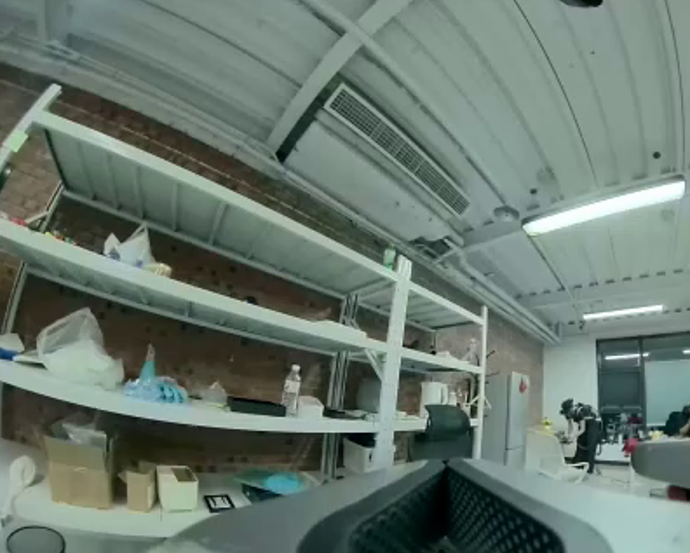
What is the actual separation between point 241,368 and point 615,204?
8.479ft

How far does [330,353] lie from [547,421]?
357.5cm

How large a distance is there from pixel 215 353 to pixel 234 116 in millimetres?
1625

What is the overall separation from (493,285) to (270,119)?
101.76 inches

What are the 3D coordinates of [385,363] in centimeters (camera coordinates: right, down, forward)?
(20.0, 45.6, 133.2)

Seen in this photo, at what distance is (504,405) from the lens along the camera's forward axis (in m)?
2.087

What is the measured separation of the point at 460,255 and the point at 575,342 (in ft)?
12.035

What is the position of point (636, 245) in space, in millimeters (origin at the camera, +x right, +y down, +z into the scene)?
(2853, -506, 1651)

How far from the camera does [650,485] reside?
107.1cm

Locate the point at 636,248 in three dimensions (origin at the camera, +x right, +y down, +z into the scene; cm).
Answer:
(291.2, -47.7, 168.3)

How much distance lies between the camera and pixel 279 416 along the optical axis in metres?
1.039

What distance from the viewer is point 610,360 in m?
2.954

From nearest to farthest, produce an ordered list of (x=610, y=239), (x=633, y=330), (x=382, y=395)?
(x=382, y=395) < (x=610, y=239) < (x=633, y=330)

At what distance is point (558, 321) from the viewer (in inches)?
147.40

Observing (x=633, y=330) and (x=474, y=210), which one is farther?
(x=633, y=330)

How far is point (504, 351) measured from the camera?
127.69 inches

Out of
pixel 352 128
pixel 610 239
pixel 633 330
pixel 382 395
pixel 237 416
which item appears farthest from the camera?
pixel 633 330

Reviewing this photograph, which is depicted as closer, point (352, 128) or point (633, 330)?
point (352, 128)

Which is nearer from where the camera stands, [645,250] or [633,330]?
[645,250]

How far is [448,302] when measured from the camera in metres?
1.747

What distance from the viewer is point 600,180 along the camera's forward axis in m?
1.395

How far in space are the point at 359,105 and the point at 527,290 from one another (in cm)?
324.6

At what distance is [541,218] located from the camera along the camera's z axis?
4.977 ft
